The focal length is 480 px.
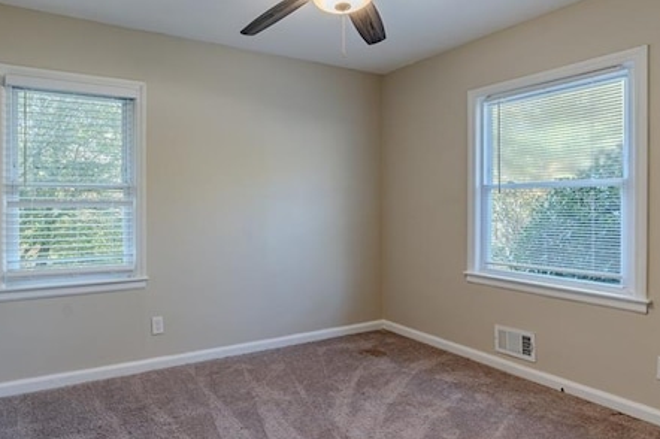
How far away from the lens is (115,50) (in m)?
3.16

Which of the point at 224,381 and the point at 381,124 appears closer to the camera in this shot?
the point at 224,381

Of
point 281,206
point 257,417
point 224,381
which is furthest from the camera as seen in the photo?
point 281,206

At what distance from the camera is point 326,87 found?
4.26 m

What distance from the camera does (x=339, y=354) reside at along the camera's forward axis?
3.87 m

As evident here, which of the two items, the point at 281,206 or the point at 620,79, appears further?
the point at 281,206

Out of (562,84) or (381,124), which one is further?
(381,124)

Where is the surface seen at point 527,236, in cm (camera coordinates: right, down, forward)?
(136, 11, 355)

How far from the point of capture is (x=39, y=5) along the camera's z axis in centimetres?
278

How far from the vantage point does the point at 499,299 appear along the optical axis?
365 cm

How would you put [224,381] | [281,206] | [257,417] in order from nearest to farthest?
[257,417] < [224,381] < [281,206]

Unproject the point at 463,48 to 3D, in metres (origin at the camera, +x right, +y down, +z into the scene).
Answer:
(1.02, -1.33, 3.81)

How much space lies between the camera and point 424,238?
4241 millimetres

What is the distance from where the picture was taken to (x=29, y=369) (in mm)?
2914

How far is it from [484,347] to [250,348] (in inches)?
69.9

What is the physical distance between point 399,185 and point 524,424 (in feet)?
7.33

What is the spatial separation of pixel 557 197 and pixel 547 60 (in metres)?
0.90

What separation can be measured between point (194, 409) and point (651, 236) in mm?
2737

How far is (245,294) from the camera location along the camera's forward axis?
12.6 ft

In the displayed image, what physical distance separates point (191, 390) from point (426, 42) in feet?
9.87

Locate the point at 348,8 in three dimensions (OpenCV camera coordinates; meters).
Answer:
(0.08, -0.92, 2.06)

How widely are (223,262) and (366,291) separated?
1.50 metres

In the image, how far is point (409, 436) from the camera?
2.59 meters
